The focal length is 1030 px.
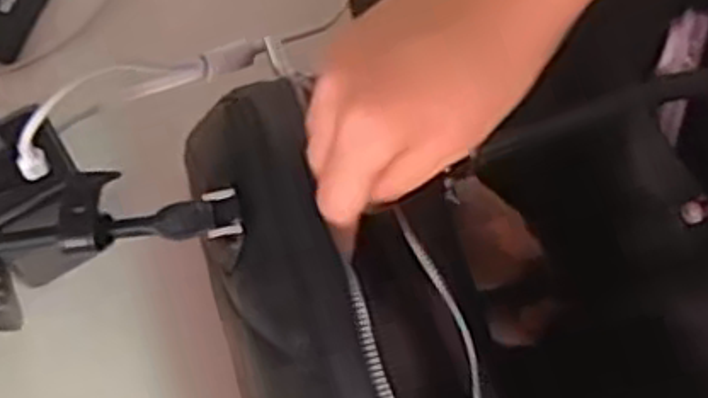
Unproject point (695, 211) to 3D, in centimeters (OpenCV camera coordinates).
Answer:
(13.0, 0.5, 41.7)

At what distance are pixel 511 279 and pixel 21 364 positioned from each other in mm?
273

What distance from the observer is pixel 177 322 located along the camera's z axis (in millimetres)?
560

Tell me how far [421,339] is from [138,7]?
274 mm

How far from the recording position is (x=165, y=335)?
56.2cm

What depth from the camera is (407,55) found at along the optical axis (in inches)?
15.27

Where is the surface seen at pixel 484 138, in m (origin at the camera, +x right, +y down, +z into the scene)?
(0.050, -0.024, 0.415)

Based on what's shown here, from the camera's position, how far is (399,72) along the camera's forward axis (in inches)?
15.25

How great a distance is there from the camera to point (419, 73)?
387mm

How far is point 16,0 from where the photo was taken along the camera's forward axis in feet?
1.97

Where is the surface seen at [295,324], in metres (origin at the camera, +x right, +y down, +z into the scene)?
(-0.025, 0.052, 0.424)

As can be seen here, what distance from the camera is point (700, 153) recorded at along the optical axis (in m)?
0.42

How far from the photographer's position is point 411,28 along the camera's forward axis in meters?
0.39

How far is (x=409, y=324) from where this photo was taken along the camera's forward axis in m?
0.52
